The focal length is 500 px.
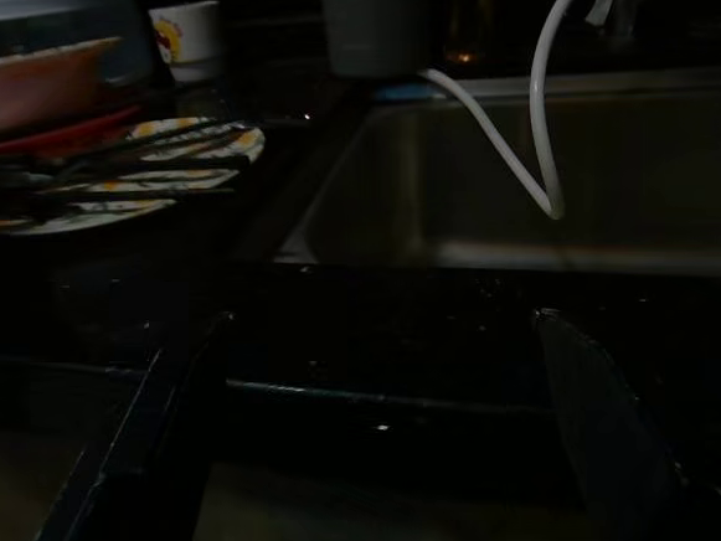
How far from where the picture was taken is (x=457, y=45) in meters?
0.53

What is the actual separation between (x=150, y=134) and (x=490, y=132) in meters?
0.32

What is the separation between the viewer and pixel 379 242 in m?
0.52

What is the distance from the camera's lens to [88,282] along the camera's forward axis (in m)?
0.19

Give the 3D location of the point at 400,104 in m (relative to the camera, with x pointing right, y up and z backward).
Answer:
(0.041, 0.174, -0.520)

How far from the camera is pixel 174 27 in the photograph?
0.56 metres

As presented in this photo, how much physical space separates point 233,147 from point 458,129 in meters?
0.27

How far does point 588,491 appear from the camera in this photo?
8.5 centimetres

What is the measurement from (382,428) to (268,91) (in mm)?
439

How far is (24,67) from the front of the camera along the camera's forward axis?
37.4cm

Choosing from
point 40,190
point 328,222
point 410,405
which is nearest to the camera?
point 410,405

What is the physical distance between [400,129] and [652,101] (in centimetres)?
24.3

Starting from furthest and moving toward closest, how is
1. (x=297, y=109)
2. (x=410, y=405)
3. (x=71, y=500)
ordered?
(x=297, y=109) → (x=410, y=405) → (x=71, y=500)

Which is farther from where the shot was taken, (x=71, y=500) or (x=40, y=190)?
(x=40, y=190)

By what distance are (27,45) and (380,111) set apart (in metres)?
0.38

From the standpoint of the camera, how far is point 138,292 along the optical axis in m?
0.18

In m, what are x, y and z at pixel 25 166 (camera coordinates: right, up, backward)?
(-0.227, 0.070, -0.329)

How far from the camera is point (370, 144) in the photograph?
483 millimetres

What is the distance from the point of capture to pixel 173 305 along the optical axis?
6.83 inches

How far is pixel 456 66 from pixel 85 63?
0.36 m

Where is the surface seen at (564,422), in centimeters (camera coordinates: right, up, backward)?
(3.8, -2.8, -9.6)

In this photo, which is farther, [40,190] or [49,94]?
[49,94]
